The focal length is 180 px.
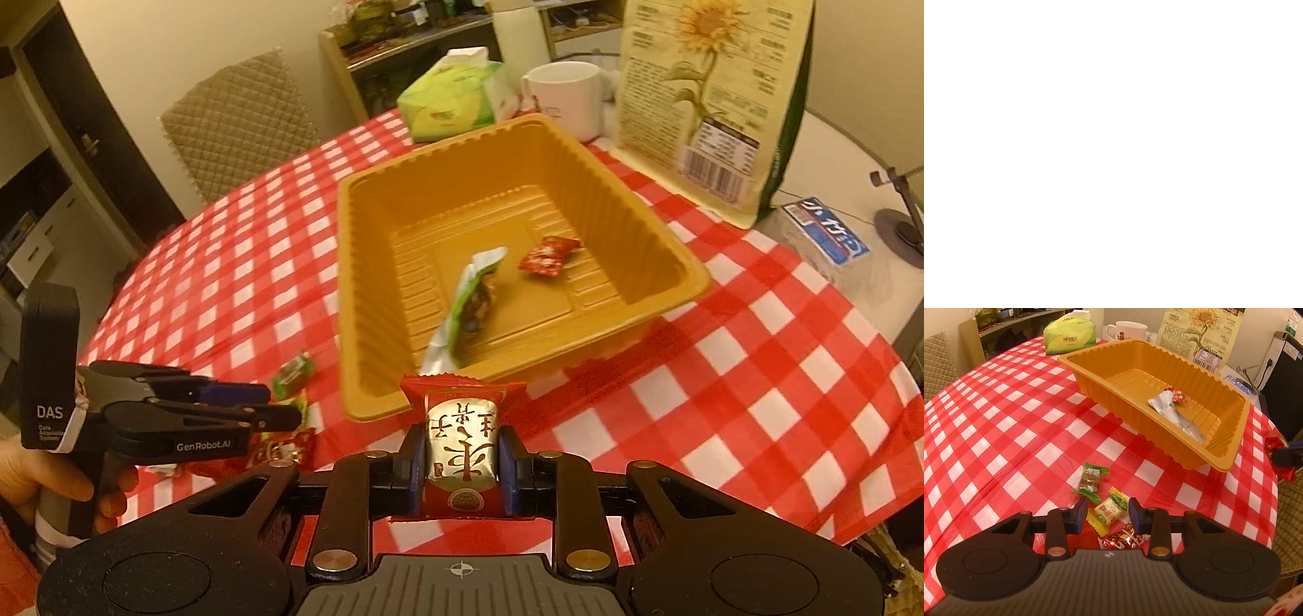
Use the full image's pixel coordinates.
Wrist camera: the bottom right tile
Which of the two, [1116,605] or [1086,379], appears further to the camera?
[1086,379]

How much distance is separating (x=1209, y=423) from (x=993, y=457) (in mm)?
345

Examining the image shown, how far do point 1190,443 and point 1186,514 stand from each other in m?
0.082

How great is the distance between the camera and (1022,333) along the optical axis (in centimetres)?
93.5

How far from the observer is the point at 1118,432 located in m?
0.239

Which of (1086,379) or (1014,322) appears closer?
(1086,379)

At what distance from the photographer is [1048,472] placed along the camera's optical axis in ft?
0.643

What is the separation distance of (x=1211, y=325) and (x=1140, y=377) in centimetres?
25.1

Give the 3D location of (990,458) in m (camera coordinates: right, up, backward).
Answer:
(-0.161, -0.001, -0.201)

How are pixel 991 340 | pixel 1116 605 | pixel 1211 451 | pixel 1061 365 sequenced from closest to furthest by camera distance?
pixel 1116 605 → pixel 1211 451 → pixel 1061 365 → pixel 991 340

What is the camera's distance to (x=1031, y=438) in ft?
0.736

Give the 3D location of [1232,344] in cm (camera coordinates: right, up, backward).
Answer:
(30.1, 27.6, -28.1)

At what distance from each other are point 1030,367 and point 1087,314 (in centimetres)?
21.0

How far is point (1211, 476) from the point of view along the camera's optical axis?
0.208 meters

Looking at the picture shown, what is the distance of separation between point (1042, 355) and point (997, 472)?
1.176 ft

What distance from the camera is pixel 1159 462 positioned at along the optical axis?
217 millimetres

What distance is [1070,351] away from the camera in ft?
1.296

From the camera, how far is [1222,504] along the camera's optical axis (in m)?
0.183

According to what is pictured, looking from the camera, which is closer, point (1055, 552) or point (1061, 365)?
point (1055, 552)

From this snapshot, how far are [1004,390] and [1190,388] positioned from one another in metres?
0.372

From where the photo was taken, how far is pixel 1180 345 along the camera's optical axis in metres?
0.352

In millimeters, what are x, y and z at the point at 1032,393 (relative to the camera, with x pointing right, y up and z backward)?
(-141, 118, -287)

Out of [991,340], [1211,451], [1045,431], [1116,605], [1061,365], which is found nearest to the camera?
[1116,605]
